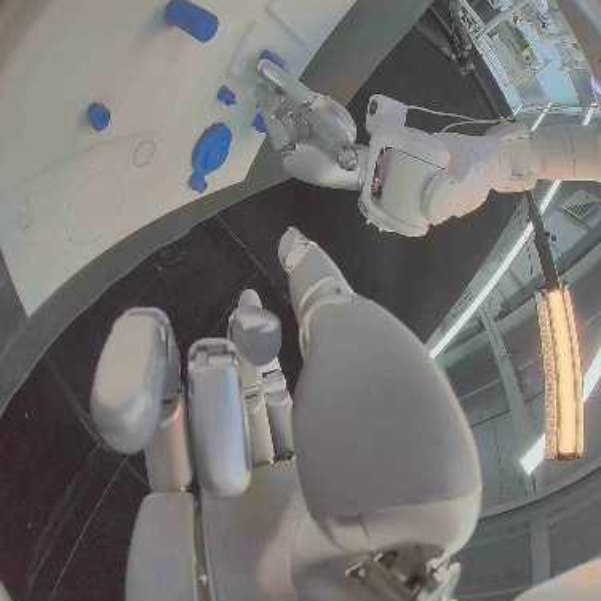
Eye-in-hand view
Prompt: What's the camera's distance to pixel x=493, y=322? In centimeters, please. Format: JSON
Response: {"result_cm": 208.7}

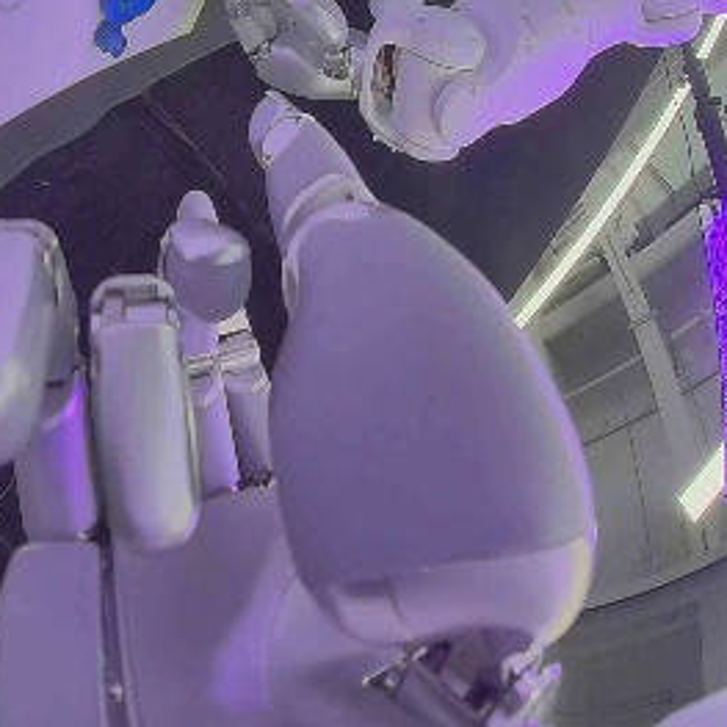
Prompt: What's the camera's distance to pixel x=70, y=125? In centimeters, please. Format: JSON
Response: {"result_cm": 23.1}

